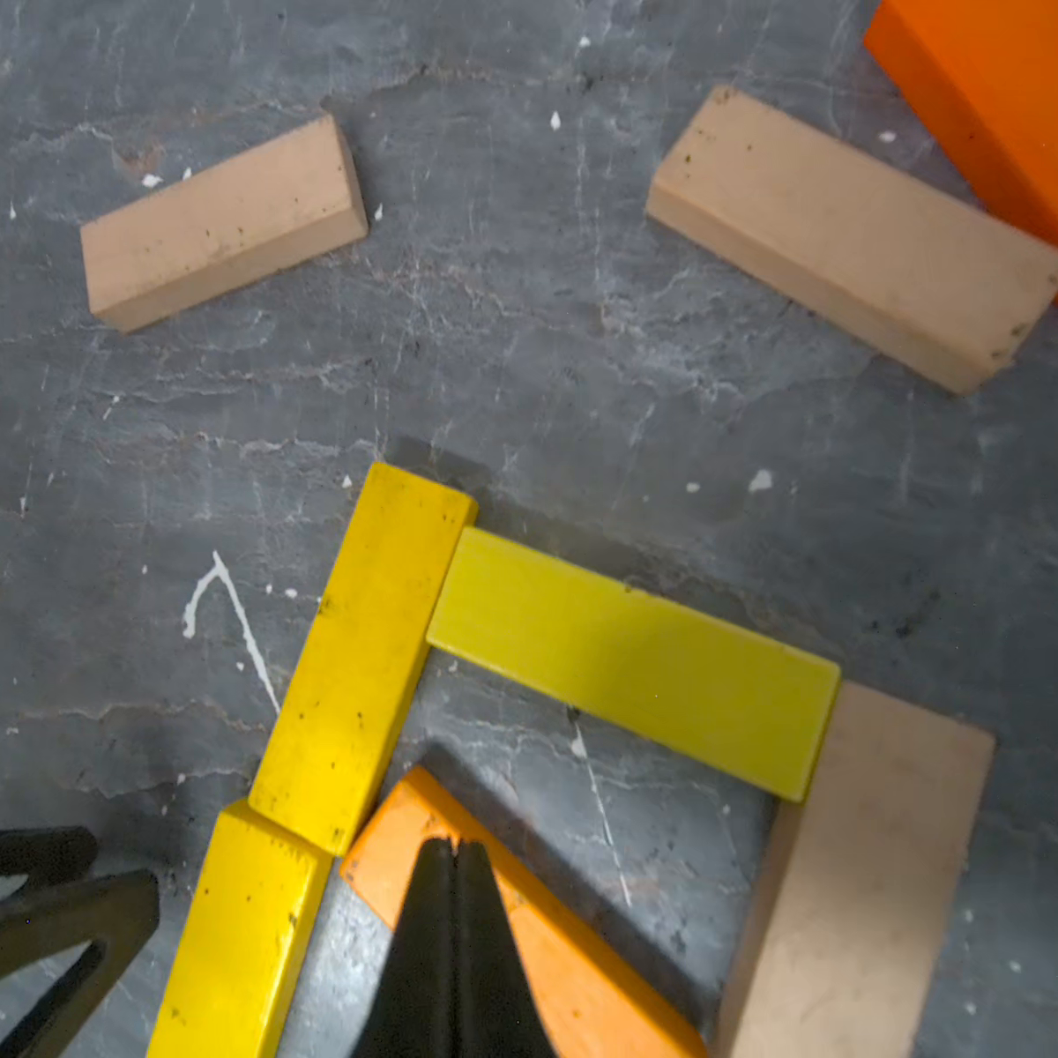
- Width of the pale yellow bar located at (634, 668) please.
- Probably around 29 millimetres.
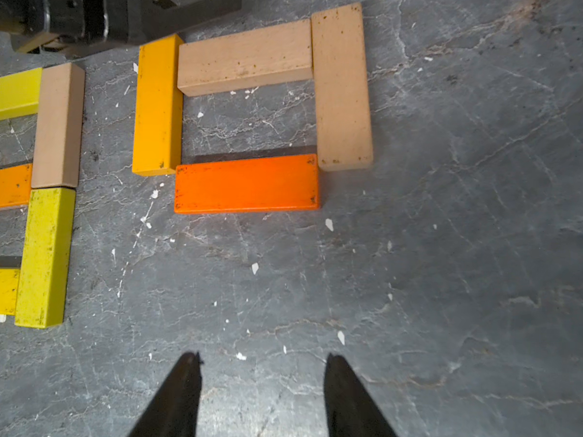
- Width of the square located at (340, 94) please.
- Probably around 107 millimetres.
